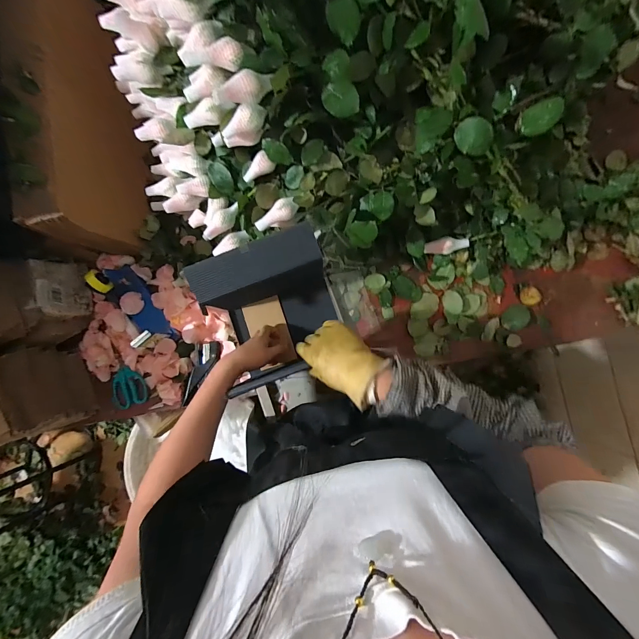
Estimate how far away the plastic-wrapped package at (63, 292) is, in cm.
64.6
